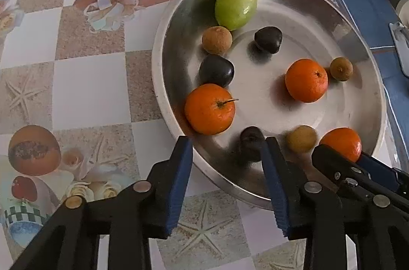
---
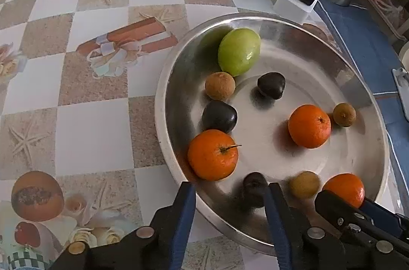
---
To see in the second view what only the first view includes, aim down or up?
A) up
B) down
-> B) down
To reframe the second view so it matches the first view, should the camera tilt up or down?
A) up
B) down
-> B) down
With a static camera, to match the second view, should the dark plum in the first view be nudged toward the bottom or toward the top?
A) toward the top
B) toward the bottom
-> B) toward the bottom
